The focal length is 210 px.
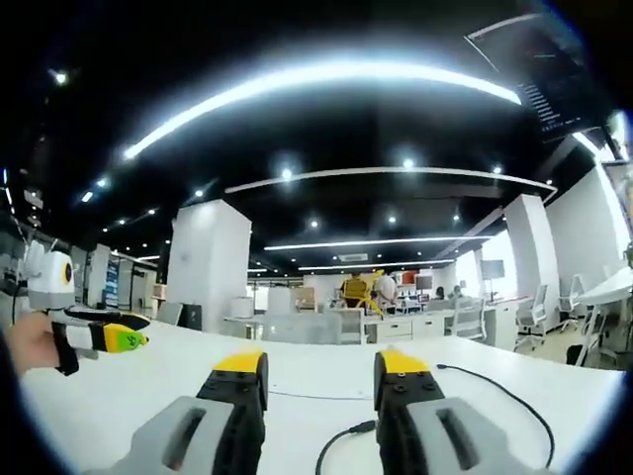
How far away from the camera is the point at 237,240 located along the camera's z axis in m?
3.394

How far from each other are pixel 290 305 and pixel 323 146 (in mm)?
2053

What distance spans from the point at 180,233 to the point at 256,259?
2659 mm

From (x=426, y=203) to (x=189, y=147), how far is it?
425.9 centimetres

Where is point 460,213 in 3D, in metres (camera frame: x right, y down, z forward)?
(3.245, -0.890, 3.955)

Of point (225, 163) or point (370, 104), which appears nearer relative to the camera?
point (370, 104)

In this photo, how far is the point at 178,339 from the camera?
762 mm

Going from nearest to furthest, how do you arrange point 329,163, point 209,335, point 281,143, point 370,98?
point 209,335 < point 370,98 < point 281,143 < point 329,163

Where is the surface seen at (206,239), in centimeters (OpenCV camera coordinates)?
(-167.8, -17.8, 278.9)

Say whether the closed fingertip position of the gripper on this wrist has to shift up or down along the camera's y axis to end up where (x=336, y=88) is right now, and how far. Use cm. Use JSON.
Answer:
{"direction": "up", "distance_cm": 170.1}

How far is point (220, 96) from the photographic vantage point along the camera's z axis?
1.239 meters

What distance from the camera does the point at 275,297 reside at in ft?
8.095

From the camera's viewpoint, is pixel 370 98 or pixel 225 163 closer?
pixel 370 98

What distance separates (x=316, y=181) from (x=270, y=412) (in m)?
3.270

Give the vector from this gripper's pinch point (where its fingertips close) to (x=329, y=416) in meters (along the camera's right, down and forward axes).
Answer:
(0.007, 0.232, 0.156)

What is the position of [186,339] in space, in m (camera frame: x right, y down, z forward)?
(-0.640, 0.424, 0.796)

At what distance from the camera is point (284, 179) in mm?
2780

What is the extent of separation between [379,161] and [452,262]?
4678mm

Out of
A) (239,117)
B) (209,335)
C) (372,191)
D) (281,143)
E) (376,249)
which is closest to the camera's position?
(209,335)

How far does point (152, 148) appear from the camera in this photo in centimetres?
202.2

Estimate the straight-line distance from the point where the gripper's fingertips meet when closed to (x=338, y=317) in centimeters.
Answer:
99.8

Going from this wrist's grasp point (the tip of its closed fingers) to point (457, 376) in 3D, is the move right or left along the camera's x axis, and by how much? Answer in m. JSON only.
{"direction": "right", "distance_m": 0.328}

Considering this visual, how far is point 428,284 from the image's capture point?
5014mm

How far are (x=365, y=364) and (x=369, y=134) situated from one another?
2.484m

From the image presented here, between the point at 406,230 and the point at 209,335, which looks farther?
the point at 406,230

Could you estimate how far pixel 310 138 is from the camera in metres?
2.333

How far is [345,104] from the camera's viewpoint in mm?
1825
